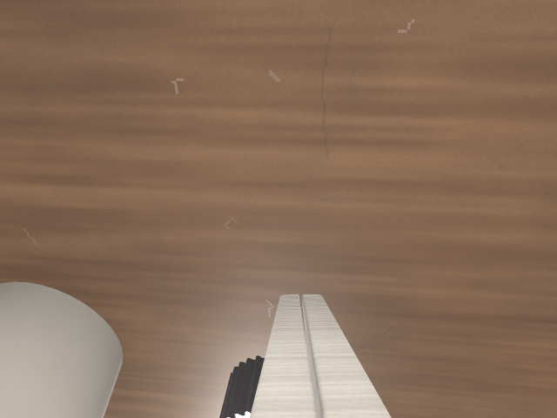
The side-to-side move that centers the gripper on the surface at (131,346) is 6cm left.
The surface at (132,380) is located 10cm from the end effector's fingertips.
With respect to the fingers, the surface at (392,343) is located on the right.
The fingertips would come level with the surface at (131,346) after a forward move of 2cm.
